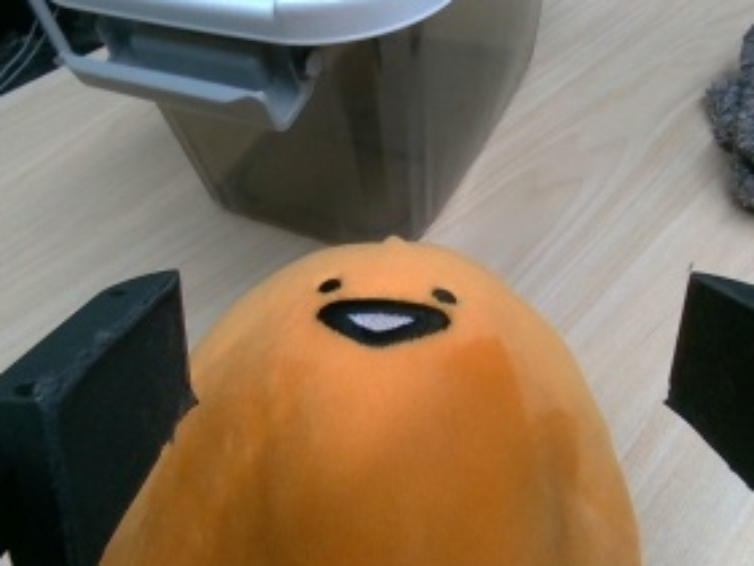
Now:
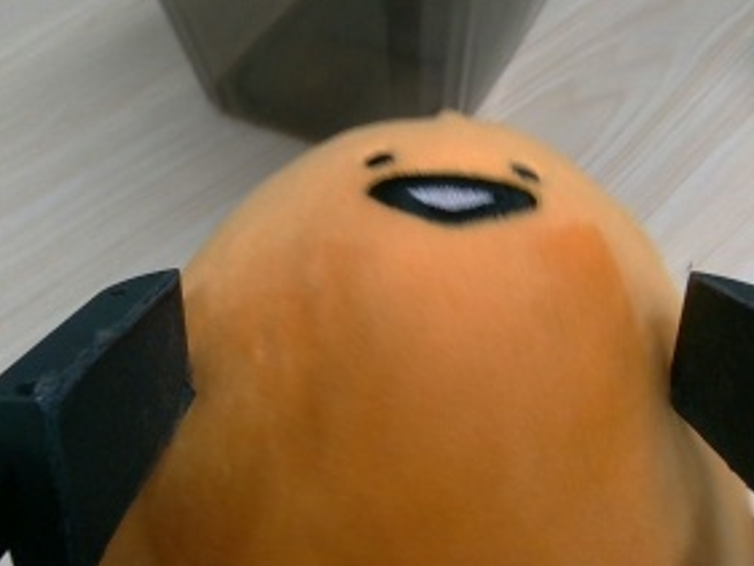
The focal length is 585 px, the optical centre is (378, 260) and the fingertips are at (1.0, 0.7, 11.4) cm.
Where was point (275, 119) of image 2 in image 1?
[268, 215]
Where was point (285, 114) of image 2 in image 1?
[277, 210]
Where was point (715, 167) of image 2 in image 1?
[662, 248]
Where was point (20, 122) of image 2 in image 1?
[50, 222]
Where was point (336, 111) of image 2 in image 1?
[320, 208]
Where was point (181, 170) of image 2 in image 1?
[187, 263]
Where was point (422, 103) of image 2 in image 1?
[392, 202]
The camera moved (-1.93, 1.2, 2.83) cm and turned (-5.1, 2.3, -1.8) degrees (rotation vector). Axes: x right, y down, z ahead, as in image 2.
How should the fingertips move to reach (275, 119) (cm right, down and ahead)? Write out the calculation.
In image 1: (268, 215)
Lens distortion: small
Without the rotation = (268, 215) rotated by (5.1, -2.3, 1.8) degrees = (244, 158)
Disparity in y = 158 - 119 = 39 px
Pixels from centre = 158 - 260 = -102 px
Depth = (focal length * move down - pixels from centre * move ahead) / disparity = (585 * 1.2 - (-102) * 2.83) / 39 = (702 - (-288.66)) / 39 = 990.66 / 39 = 25.4 cm
Right of the camera = (x - centre x) * depth / focal length = (275 - 378) * 25.4 / 585 = -4.5 cm
Down from the camera = (y - centre y) * depth / focal length = (119 - 260) * 25.4 / 585 = -6.1 cm
From the fingertips = (right, down, depth) - fingertips = (-4.5, -6.1, 25.4) - (1.0, 0.7, 11.4) = (-5.5, -6.8, 14.0) cm
Would the fingertips close on that exact spot? no
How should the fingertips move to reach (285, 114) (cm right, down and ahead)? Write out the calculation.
In image 1: (277, 210)
Lens distortion: small
Without the rotation = (277, 210) rotated by (5.1, -2.3, 1.8) degrees = (254, 153)
Disparity in y = 153 - 114 = 39 px
Pixels from centre = 153 - 260 = -107 px
Depth = (focal length * move down - pixels from centre * move ahead) / disparity = (585 * 1.2 - (-107) * 2.83) / 39 = (702 - (-302.81)) / 39 = 1004.81 / 39 = 25.8 cm
Right of the camera = (x - centre x) * depth / focal length = (285 - 378) * 25.8 / 585 = -4.1 cm
Down from the camera = (y - centre y) * depth / focal length = (114 - 260) * 25.8 / 585 = -6.4 cm
From the fingertips = (right, down, depth) - fingertips = (-4.1, -6.4, 25.8) - (1.0, 0.7, 11.4) = (-5.1, -7.1, 14.4) cm
Would the fingertips close on that exact spot? no
